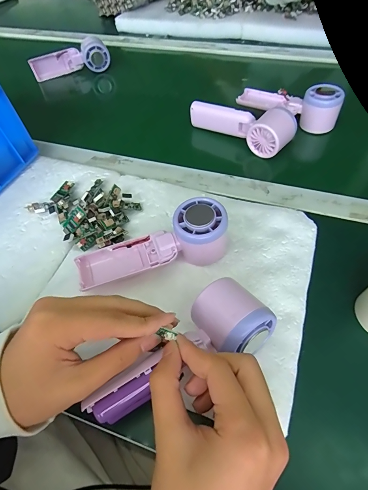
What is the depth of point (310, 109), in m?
0.454
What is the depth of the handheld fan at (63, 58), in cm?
64.3
